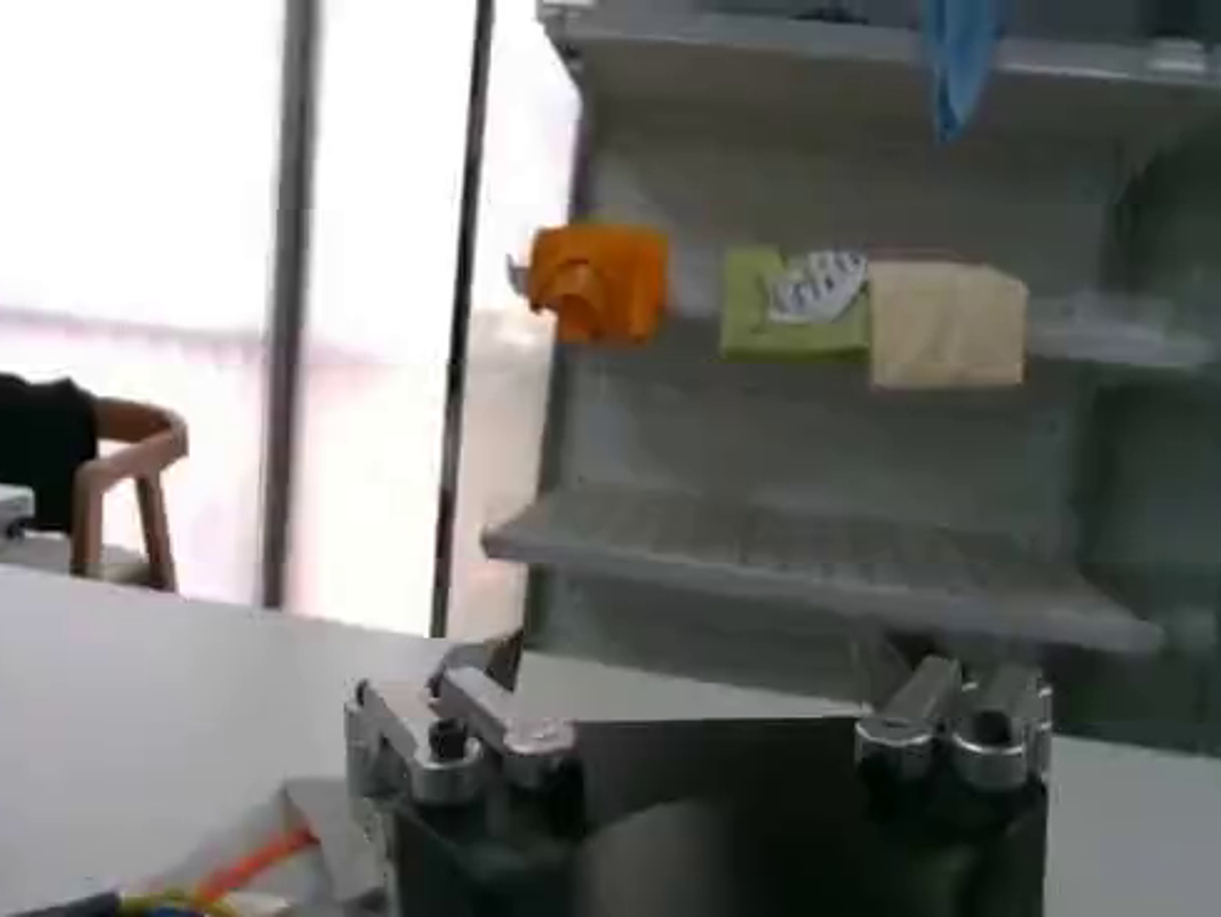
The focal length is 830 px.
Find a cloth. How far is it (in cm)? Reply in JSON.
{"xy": [948, 307], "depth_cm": 103.3}
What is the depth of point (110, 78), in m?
1.83
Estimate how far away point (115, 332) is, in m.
1.91
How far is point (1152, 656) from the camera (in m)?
1.07
